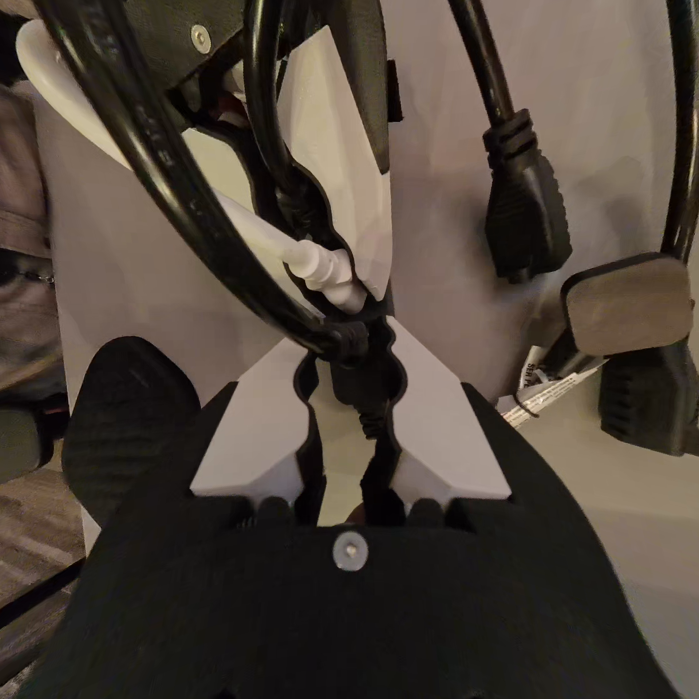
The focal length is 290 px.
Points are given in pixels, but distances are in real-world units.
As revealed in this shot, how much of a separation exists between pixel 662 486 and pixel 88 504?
0.43 m

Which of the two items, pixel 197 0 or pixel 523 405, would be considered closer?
pixel 197 0

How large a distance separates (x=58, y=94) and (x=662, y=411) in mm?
231

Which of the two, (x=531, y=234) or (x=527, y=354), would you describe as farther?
(x=527, y=354)

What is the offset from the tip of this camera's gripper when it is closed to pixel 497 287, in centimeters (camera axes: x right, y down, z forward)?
(7.9, -1.9, 0.6)

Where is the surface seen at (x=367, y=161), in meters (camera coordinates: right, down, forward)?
(0.006, -0.064, 0.100)

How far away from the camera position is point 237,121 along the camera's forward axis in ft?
0.39

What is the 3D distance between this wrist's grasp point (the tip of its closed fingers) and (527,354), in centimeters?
9.6

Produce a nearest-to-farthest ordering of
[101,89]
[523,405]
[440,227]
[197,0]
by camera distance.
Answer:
[101,89], [197,0], [523,405], [440,227]

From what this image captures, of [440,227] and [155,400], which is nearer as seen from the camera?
[440,227]

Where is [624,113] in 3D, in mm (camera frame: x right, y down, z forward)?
(125, -108, 134)

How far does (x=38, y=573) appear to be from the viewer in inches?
74.83

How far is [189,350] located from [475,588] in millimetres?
252

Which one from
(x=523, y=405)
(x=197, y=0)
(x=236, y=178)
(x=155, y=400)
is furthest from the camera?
(x=155, y=400)

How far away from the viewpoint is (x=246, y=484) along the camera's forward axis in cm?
6.4

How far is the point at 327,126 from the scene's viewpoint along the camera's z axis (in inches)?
3.76

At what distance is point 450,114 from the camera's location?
160 mm

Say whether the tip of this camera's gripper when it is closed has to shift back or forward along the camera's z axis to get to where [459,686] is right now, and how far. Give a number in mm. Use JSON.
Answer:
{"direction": "back", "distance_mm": 115}

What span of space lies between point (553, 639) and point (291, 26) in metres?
0.14

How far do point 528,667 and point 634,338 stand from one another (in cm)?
11.7

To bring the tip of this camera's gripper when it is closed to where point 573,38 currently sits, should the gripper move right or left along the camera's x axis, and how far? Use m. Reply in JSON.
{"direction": "right", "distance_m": 0.105}

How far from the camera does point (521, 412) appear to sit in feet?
0.47

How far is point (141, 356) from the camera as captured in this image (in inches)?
9.62

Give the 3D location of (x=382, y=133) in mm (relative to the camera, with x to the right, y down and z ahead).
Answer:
(11, -70, 95)

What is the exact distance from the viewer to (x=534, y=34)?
0.14 metres

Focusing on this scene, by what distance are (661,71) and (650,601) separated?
24.7 cm

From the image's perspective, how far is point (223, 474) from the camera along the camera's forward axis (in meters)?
0.07
